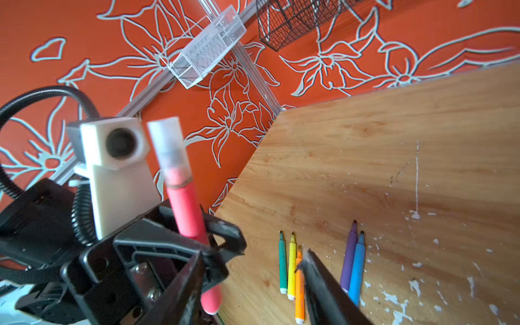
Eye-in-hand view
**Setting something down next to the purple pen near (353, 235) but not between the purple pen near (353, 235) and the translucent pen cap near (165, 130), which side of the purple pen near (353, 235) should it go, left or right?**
Right

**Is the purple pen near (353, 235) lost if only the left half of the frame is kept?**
Yes

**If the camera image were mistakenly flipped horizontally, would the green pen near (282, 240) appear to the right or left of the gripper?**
Left

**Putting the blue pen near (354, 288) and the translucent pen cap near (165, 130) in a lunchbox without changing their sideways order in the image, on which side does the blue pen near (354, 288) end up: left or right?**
Right

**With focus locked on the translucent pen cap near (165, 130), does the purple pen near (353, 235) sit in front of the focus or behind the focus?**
Behind the focus

